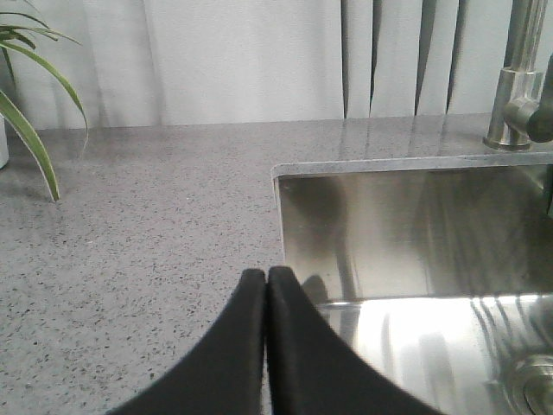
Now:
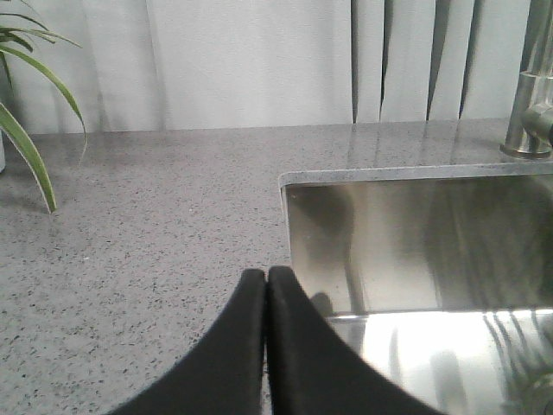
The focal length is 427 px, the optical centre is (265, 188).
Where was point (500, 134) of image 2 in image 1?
[484, 128]
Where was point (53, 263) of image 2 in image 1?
[58, 246]
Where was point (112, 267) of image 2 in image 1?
[115, 250]
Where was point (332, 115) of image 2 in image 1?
[323, 111]
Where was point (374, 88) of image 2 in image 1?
[364, 85]
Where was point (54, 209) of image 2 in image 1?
[57, 198]
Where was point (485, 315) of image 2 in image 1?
[472, 300]
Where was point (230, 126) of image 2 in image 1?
[225, 122]
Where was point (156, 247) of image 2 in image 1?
[156, 232]
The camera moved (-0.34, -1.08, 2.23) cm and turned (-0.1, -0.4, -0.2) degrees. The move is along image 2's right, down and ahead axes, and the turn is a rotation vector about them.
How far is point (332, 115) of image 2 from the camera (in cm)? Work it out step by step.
In image 1: (323, 111)
Lens distortion: small
With the camera's turn undone = (323, 111) rotated by (0.1, 0.4, 0.2) degrees = (326, 110)
Disparity in x = 326 - 332 = -6 px, too small to triangulate
Depth ≈ 62.8 cm
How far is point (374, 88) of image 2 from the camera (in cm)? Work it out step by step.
In image 1: (364, 85)
Lens distortion: small
With the camera's turn undone = (364, 85) rotated by (0.1, 0.4, 0.2) degrees = (368, 84)
Disparity in x = 368 - 374 = -6 px, too small to triangulate
Depth ≈ 61.4 cm
